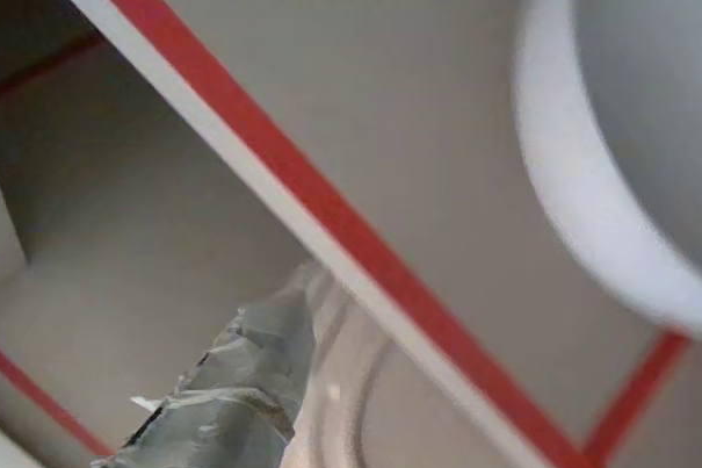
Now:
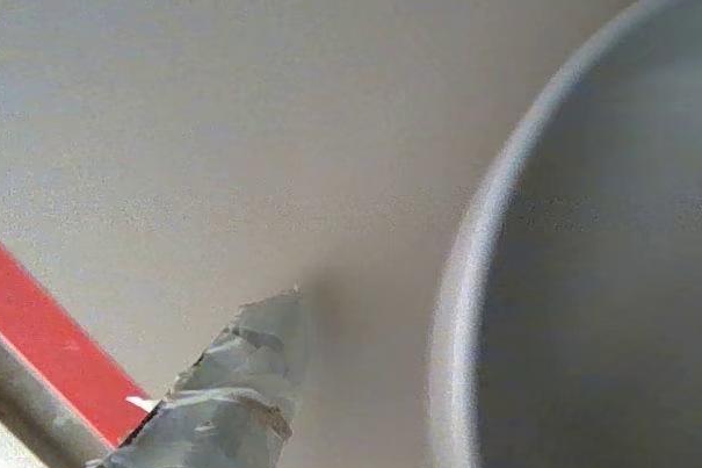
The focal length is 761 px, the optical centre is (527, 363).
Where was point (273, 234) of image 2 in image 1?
[378, 46]
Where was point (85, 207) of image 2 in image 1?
[256, 16]
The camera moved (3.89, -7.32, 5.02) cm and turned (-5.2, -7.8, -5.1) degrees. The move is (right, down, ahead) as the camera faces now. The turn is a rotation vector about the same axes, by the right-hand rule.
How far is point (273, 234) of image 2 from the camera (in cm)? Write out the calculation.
Same point in image 1: (378, 46)
Lens distortion: small
Corrected for the turn = (378, 46) rotated by (5.2, 7.8, 5.1) degrees = (512, -41)
Parallax in y = -41 − 234 = -275 px
Pixels from centre = -41 − 363 = -404 px
Depth = (focal length × move down − pixels from centre × move ahead) ÷ parallax = (761 × (-7.32) − (-404) × 5.02) ÷ (-275) = (-5570.52 − (-2028.08)) ÷ (-275) = -3542.44 ÷ (-275) = 12.9 cm
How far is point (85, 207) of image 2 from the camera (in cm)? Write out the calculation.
Same point in image 1: (256, 16)
Lens distortion: small
Corrected for the turn = (256, 16) rotated by (5.2, 7.8, 5.1) degrees = (393, -76)
Parallax in x = 393 − 85 = 308 px
Pixels from centre = 393 − 527 = -134 px
Depth = (focal length × move right − pixels from centre × move ahead) ÷ parallax = (761 × 3.89 − (-134) × 5.02) ÷ 308 = (2960.29 − (-672.68)) ÷ 308 = 3632.97 ÷ 308 = 11.8 cm
